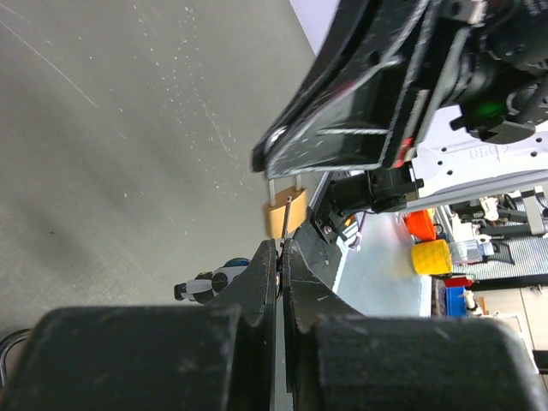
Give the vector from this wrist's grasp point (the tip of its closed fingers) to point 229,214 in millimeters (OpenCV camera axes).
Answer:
(-56, -9, 233)

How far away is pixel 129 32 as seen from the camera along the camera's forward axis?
0.324 m

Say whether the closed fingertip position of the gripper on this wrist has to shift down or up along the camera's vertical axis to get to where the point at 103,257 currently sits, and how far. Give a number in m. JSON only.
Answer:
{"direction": "down", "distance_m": 0.020}

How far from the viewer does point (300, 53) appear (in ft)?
2.102

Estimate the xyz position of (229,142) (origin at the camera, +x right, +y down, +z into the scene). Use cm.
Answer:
(-6.0, -7.8, 41.0)

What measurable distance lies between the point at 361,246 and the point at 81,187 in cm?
52.2

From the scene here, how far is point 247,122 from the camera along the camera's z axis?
1.480 feet

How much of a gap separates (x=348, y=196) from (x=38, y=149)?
43.3cm

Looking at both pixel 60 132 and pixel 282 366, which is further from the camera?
pixel 60 132

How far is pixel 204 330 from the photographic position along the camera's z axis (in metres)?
0.033

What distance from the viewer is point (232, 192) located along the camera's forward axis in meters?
0.395

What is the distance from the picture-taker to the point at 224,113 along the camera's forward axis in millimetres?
416

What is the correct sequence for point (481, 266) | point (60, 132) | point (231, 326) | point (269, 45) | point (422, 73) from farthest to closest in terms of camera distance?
point (481, 266)
point (269, 45)
point (60, 132)
point (422, 73)
point (231, 326)

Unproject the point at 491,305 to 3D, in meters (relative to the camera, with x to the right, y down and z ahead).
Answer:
(2.646, 1.235, 4.119)

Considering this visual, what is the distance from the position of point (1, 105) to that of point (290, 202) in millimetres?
207

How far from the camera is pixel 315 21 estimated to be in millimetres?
689

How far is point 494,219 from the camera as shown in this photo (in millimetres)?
1331

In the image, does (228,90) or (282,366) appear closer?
(282,366)

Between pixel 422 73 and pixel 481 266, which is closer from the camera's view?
pixel 422 73

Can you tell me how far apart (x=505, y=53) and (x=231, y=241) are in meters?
0.291

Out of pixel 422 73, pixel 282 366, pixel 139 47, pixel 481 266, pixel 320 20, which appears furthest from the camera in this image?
pixel 481 266

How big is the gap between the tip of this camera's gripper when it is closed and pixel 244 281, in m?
0.053

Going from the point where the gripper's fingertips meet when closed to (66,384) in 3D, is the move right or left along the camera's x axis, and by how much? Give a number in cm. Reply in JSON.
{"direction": "left", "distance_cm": 2.0}

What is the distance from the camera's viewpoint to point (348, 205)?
0.563m

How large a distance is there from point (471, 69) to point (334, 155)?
4.53 inches

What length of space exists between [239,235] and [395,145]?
233 mm

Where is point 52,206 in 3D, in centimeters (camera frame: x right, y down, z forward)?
(-16.0, 0.1, 23.5)
